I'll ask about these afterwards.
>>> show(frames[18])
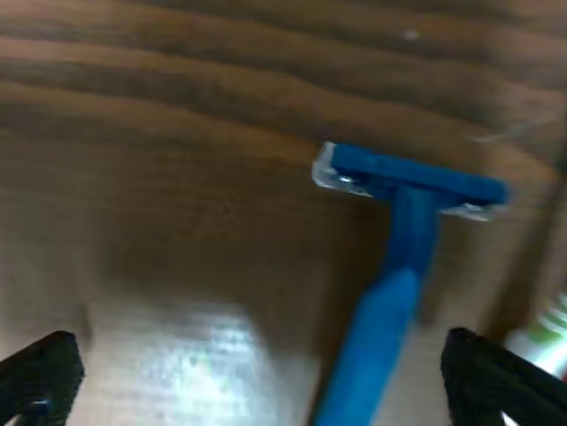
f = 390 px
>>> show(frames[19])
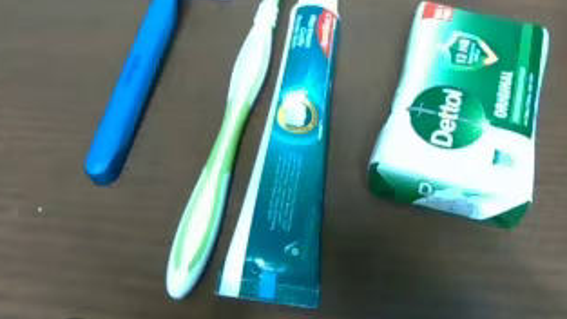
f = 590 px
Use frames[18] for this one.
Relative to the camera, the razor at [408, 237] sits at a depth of 8.9 cm.
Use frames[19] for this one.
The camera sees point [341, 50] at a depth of 26.4 cm.
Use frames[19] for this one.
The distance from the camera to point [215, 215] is 21.5 cm.
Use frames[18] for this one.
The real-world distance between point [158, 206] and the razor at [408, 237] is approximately 6.0 cm.
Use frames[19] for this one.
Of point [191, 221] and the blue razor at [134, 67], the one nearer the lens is point [191, 221].
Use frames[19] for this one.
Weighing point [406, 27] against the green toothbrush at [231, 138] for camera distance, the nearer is the green toothbrush at [231, 138].
